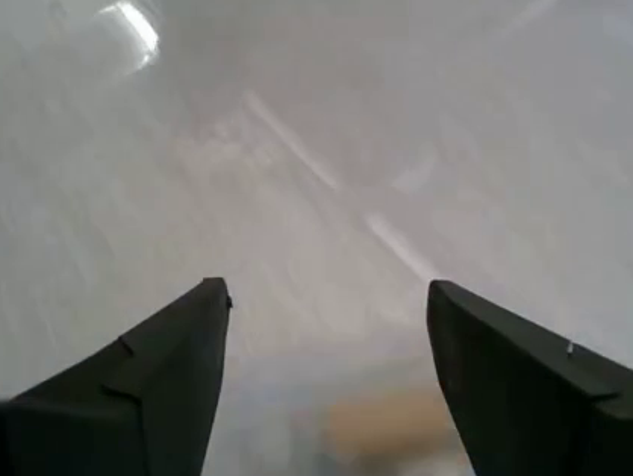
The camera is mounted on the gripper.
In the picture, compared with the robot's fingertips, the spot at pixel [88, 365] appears lower.
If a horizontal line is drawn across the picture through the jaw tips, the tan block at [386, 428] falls below it.
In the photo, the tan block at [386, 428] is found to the right of the gripper.
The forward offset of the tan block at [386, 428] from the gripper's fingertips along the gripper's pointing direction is 82 millimetres.
